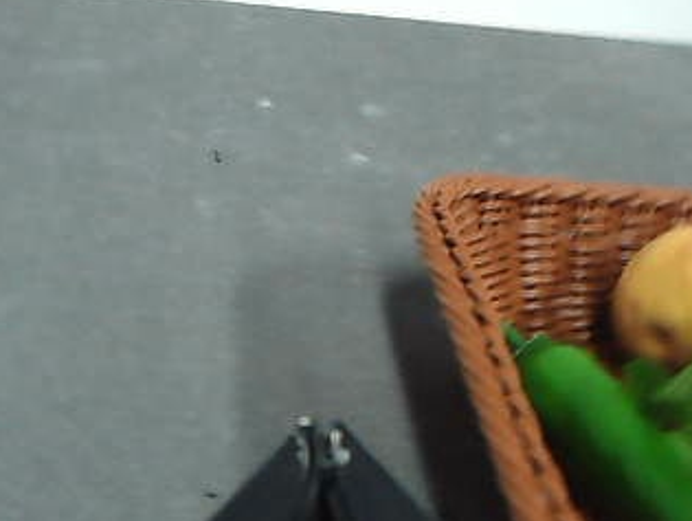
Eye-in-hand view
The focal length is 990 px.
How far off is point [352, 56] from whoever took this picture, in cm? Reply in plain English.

Along the camera's viewing axis, point [352, 56] is 67.0 cm out.

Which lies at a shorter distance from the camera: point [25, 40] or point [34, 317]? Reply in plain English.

Of point [25, 40] and point [34, 317], the camera is closer to point [34, 317].

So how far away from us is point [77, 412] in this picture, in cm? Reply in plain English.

The range from the camera to point [77, 412] is 32.7 cm.

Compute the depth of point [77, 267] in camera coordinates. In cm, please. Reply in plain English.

The distance between the camera and point [77, 267] comes out to 39.9 cm.

